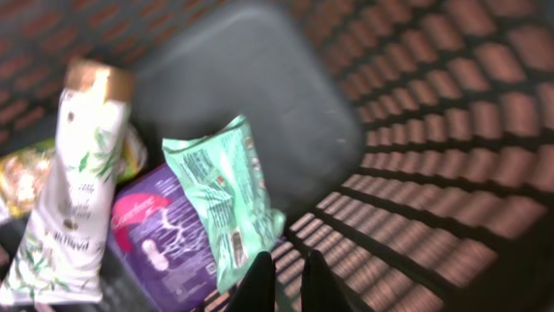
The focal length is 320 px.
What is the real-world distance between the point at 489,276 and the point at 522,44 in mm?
124

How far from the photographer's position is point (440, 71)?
0.731 ft

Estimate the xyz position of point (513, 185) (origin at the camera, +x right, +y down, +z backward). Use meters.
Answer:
(0.133, 0.017, -0.173)

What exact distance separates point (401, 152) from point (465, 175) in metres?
0.08

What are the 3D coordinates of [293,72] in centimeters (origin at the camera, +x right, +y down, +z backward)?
(1.9, -9.4, -35.4)

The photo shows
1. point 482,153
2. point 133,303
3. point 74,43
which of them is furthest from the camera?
point 133,303

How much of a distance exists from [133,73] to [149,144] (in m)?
0.07

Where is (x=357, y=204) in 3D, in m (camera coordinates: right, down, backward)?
(0.072, 0.043, -0.277)

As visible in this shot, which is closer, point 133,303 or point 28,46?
point 28,46

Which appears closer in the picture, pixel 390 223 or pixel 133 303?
pixel 390 223

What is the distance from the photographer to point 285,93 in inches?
13.84

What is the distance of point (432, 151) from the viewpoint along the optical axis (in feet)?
0.82

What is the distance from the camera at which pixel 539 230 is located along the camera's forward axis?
141mm

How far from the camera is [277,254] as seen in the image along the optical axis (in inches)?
11.38

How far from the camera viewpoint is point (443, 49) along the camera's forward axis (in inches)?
8.26

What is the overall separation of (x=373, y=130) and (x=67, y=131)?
0.28m

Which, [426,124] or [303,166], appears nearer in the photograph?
[426,124]

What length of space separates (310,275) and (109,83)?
0.23 metres

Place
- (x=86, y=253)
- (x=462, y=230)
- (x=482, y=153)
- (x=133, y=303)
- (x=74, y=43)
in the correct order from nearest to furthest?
(x=462, y=230)
(x=482, y=153)
(x=74, y=43)
(x=86, y=253)
(x=133, y=303)

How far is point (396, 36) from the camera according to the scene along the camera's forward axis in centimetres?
23.7

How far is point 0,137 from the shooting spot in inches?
10.94

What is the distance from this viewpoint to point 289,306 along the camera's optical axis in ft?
0.69

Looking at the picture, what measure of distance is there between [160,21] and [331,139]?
20.9cm
